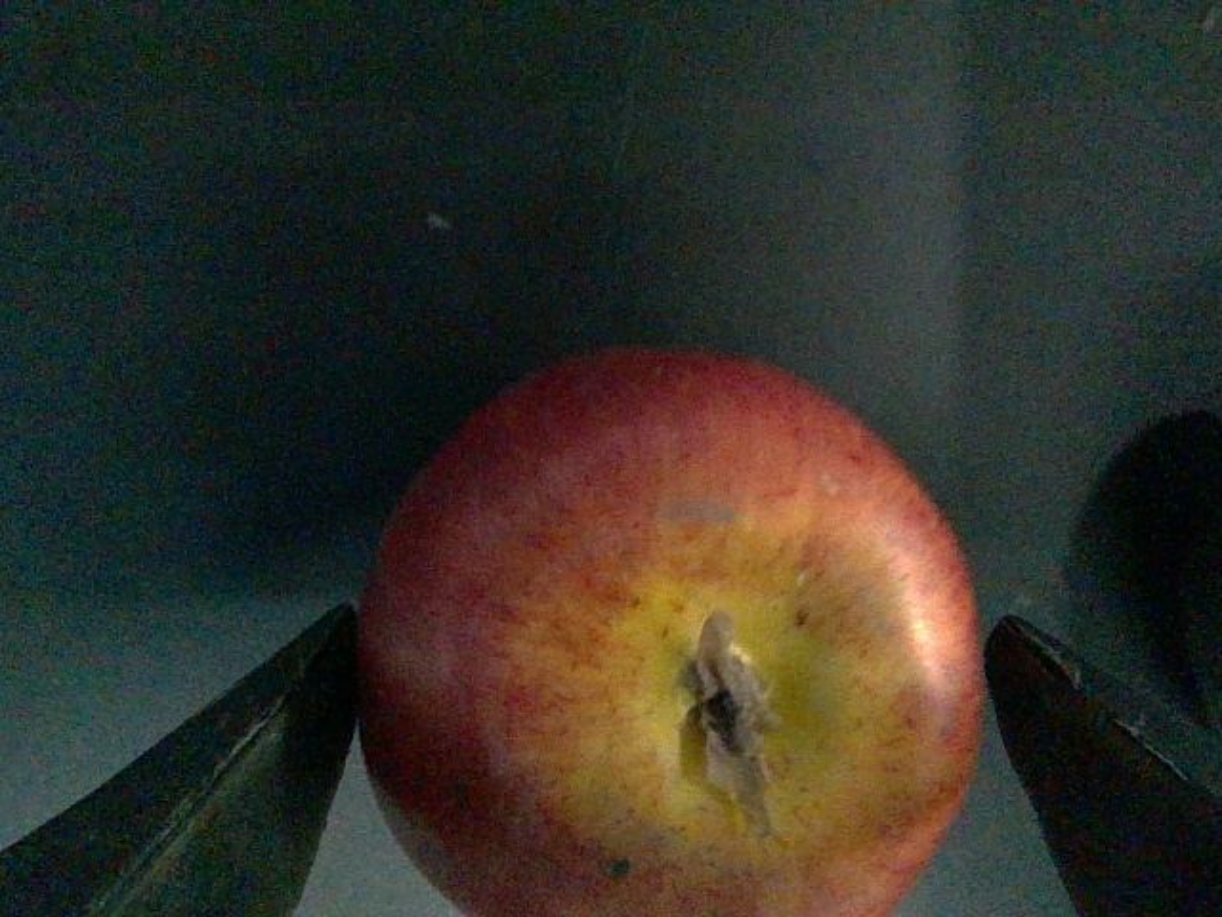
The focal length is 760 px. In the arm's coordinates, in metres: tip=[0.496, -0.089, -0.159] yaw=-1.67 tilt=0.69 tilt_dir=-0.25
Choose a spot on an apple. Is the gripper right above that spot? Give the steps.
Apple: at (669, 652)
Where the gripper would land: (670, 638)
Error right in the image ≈ -0.006 m
Error up in the image ≈ 0.001 m
Image right, in the arm's axes = (cos(yaw), sin(yaw)) = (cos(-1.67), sin(-1.67)) = (-0.099, -0.995)
Image up, in the arm's axes = (-sin(yaw), cos(yaw)) = (0.995, -0.099)
Move = error right × image right + error up × image up = -0.006 × (-0.099, -0.995) + 0.001 × (0.995, -0.099) = (0.002, 0.006) m
Target = tip + move = (0.496, -0.089) + (0.002, 0.006) = (0.498, -0.083) m
Distance to move = √(0.002² + 0.006²) = 0.006 m
Lined up (within 0.02 m)? 0.006 < 0.02, so yes
